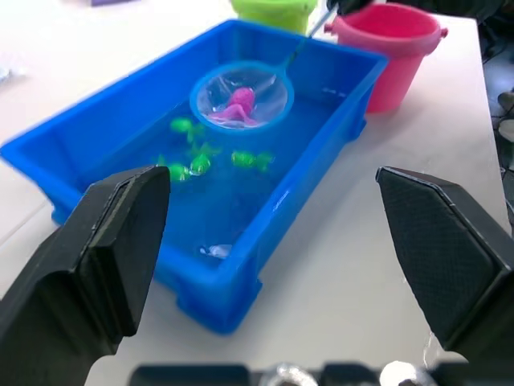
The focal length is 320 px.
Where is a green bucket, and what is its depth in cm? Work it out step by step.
Position in the image: (287, 15)
Edges: (239, 17), (307, 17)
Apparent size = 307 - 239 = 68 px
Actual size: about 8.4 cm
Distance from the camera = focal length * actual size / apparent size = 320 * 8.4 / 68 = 39.5 cm
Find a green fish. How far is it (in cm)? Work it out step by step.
Position in the image: (242, 158)
Edges: (231, 159), (270, 162)
Apparent size = sqrt((270 - 231)^2 + (162 - 159)^2) = 39 px
Actual size: about 3.5 cm
Distance from the camera = focal length * actual size / apparent size = 320 * 3.5 / 39 = 28.7 cm
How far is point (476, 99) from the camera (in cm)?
38.6
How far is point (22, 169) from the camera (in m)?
0.191
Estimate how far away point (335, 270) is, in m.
0.225
